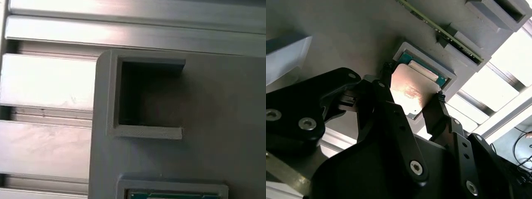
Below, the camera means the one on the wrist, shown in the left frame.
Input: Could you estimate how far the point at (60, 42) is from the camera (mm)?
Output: 184 mm
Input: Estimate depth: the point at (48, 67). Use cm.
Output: 18.2 cm
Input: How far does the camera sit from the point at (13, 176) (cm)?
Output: 18.2 cm
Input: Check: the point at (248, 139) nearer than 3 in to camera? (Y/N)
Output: N
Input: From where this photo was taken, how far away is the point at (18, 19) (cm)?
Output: 18.6 cm
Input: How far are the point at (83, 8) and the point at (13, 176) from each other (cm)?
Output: 10.9 cm
